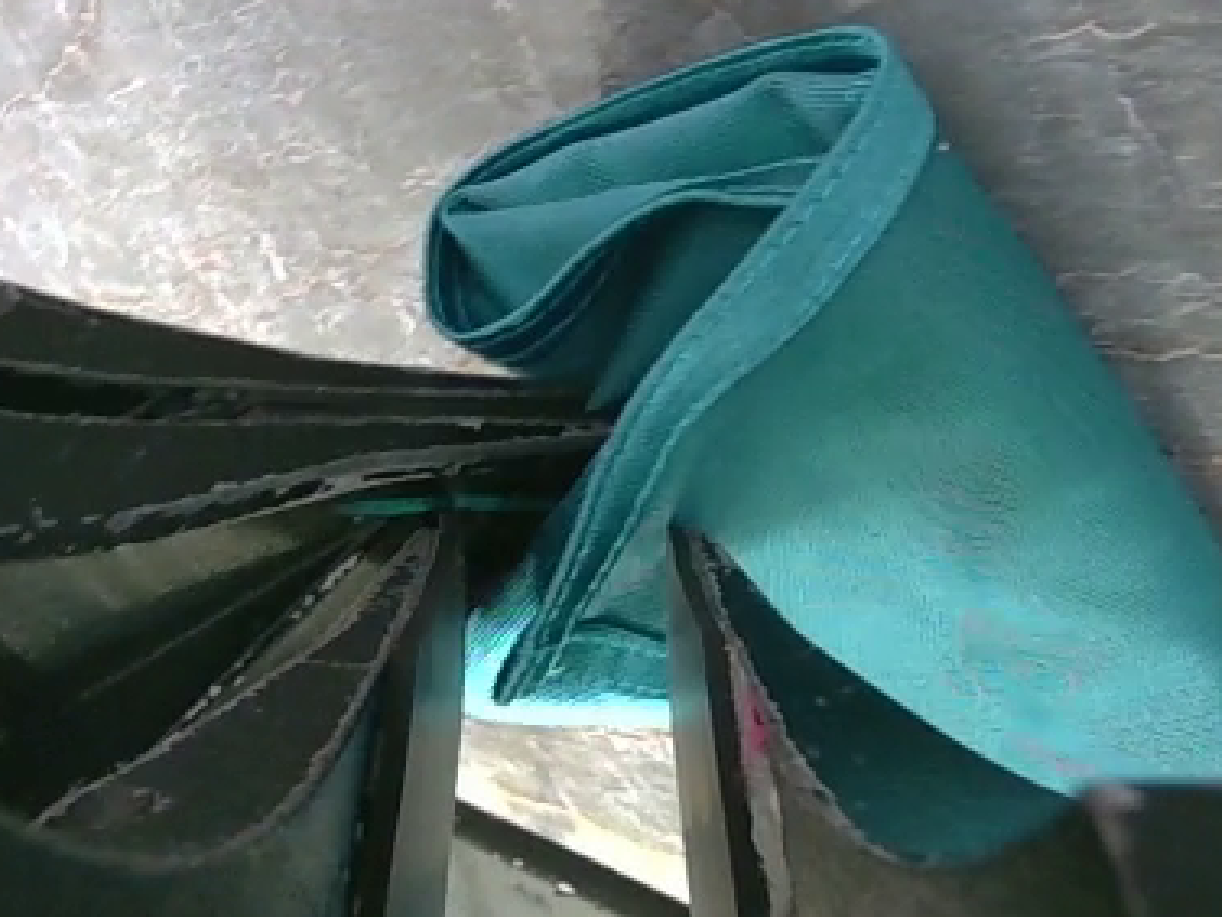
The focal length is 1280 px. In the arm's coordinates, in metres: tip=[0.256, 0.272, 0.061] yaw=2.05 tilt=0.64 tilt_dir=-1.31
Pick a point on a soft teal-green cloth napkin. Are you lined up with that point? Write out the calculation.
Soft teal-green cloth napkin: pixel (882, 473)
Spot straight below the gripper: (575, 544)
Offset right in the image ≈ 0.026 m
Offset up in the image ≈ 0.004 m
Image right, in the arm's axes = (cos(yaw), sin(yaw)) = (cos(2.05), sin(2.05)) = (-0.461, 0.887)
Image up, in the arm's axes = (-sin(yaw), cos(yaw)) = (-0.887, -0.461)
Move = offset right × image right + offset up × image up = 0.026 × (-0.461, 0.887) + 0.004 × (-0.887, -0.461) = (-0.016, 0.021) m
New position = tip + move = (0.256, 0.272) + (-0.016, 0.021) = (0.240, 0.293) m
Distance to move = √((-0.016)² + 0.021²) = 0.026 m
Lined up (within 0.02 m)? 0.026 ≥ 0.02, so no
